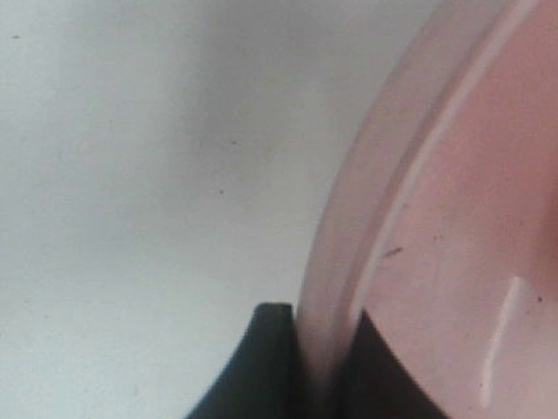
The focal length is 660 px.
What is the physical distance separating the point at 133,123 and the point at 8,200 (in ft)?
0.13

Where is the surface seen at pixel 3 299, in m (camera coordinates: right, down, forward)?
(-0.077, 0.025, 0.191)

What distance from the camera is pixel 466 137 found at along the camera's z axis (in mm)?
124

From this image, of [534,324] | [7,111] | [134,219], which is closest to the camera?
[534,324]

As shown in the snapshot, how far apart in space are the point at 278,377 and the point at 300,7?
0.449 ft

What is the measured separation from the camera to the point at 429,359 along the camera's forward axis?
0.451 feet

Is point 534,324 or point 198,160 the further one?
point 198,160

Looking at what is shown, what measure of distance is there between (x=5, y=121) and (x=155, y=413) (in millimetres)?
103

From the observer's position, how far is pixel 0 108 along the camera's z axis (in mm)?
177

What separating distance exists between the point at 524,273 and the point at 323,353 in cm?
6.7

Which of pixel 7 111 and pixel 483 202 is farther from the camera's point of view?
pixel 7 111

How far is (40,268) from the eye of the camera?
192 millimetres

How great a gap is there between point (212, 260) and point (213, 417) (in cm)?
13.1

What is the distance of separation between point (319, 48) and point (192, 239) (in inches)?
2.82

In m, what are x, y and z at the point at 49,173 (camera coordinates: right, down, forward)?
(-0.064, -0.010, 0.186)

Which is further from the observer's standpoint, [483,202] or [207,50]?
[207,50]

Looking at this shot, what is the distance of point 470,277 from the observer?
0.450 ft

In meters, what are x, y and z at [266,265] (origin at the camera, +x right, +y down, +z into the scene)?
(-0.004, 0.018, 0.218)

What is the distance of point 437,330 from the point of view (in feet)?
0.45

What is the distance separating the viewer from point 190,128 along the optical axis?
0.20 meters

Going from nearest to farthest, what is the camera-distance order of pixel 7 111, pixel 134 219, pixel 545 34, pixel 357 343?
pixel 357 343 < pixel 545 34 < pixel 7 111 < pixel 134 219

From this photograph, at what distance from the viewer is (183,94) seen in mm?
192

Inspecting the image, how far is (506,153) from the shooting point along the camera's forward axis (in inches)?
5.12
